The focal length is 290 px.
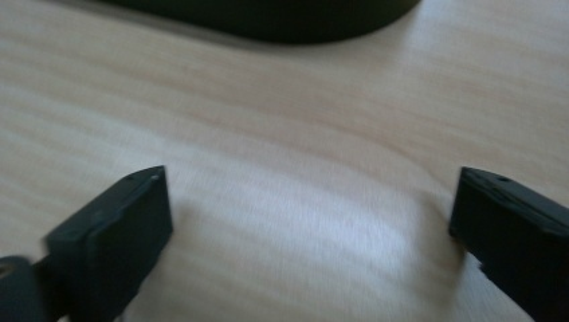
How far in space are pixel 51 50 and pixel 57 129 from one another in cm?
4.5

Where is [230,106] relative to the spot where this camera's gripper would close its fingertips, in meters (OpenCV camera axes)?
(-0.031, -0.029, 0.007)

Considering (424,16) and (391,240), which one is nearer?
(391,240)

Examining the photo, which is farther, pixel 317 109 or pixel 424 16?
pixel 424 16

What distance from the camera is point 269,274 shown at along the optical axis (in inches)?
3.66

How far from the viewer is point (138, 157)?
0.361ft

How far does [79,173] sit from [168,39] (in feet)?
0.231

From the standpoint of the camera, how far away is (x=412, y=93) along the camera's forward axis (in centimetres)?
12.1

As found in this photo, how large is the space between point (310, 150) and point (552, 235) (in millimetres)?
71

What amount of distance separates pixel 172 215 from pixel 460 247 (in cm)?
9.8

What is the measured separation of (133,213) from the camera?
0.219 feet

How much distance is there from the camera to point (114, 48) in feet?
0.434

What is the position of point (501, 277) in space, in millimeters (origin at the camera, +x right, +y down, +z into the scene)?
(51, 28, 68)

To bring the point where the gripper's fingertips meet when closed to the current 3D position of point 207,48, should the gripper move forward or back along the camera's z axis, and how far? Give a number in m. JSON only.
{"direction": "forward", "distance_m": 0.019}

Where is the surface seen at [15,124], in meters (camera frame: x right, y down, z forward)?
(-0.108, -0.015, 0.117)

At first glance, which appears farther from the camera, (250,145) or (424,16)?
(424,16)

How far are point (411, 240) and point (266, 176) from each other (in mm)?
54

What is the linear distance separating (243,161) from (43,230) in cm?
7.2

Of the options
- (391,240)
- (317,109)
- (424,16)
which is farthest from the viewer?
(424,16)

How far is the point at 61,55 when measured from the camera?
131mm

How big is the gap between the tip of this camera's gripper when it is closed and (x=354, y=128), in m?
0.027

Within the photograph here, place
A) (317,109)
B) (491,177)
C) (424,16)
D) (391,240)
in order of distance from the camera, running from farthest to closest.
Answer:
1. (424,16)
2. (317,109)
3. (391,240)
4. (491,177)

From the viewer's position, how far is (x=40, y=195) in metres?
0.104

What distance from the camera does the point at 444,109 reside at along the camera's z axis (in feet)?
0.387

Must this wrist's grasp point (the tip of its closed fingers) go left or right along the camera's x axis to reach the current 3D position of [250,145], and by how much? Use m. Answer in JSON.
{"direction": "left", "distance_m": 0.022}

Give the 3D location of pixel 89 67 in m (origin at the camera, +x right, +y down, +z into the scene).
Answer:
(-0.086, -0.041, 0.128)

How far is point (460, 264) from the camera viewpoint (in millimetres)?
94
